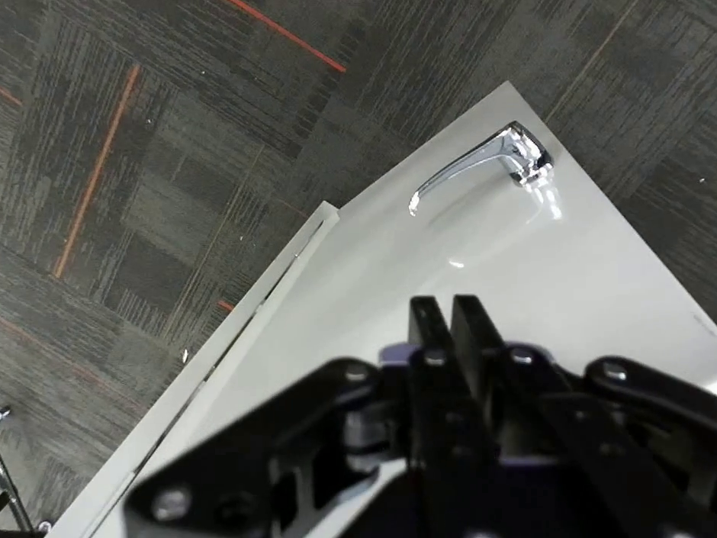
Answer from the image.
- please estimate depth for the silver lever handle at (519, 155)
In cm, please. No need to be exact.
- About 43 cm
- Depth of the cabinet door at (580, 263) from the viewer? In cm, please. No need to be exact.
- About 29 cm
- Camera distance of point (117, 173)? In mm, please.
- About 1347 mm
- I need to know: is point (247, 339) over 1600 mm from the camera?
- Nope
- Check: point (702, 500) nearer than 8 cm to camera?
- Nope
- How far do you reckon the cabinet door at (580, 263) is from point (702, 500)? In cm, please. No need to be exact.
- About 20 cm
